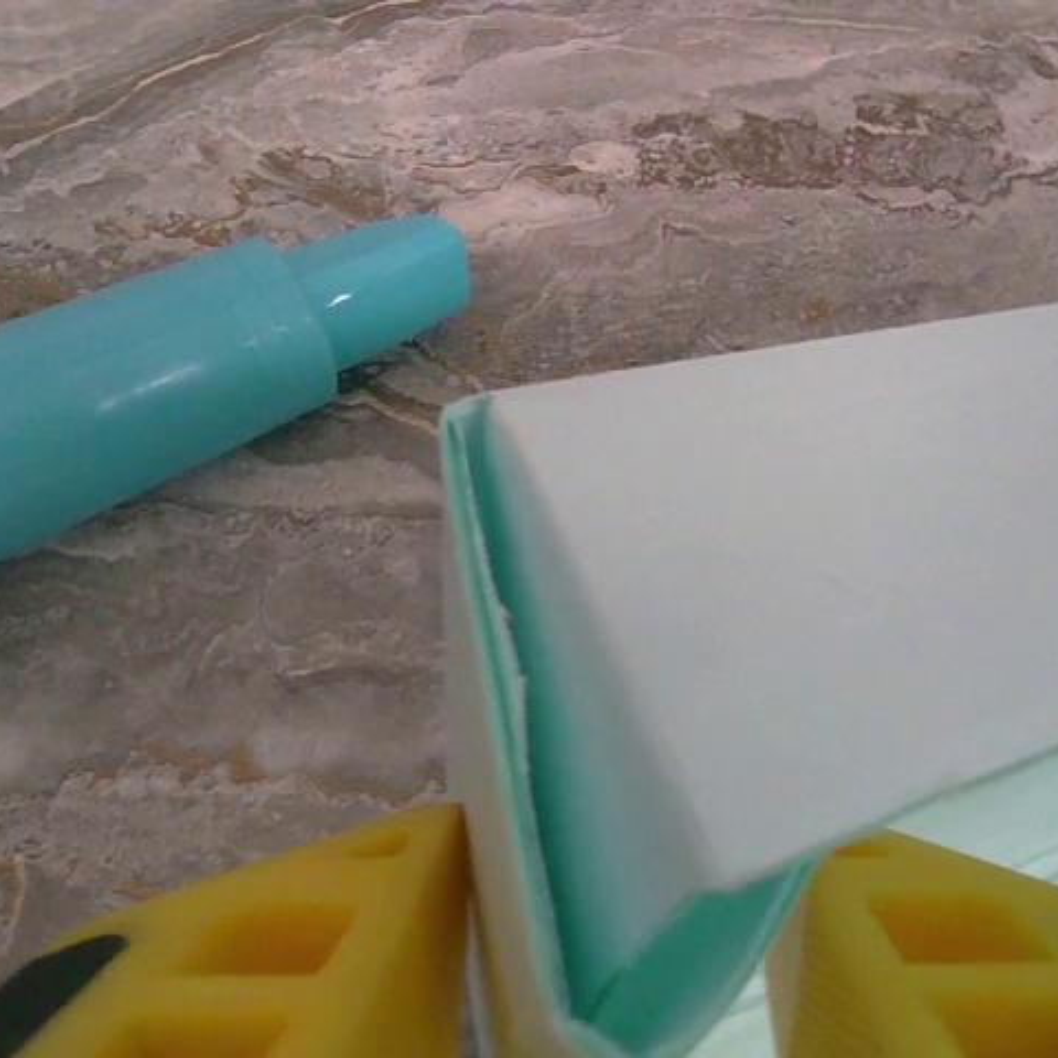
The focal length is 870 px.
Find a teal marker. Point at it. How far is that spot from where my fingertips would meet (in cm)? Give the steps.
Where the fingertips would meet: at (611, 855), depth: about 9.3 cm
Teal marker: at (31, 424), depth: about 12.9 cm
Ahead = object depth - fingertip depth = 12.9 - 9.3 = 3.6 cm
Right of the fingertips: about -8.7 cm
Down from the fingertips: about -5.1 cm
Total distance = sqrt(ahead^2 + right^2 + down^2) = sqrt(3.6^2 + (-8.7)^2 + (-5.1)^2) = 10.7 cm
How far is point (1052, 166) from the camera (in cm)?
25.2
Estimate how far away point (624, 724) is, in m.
0.08
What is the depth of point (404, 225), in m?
0.17
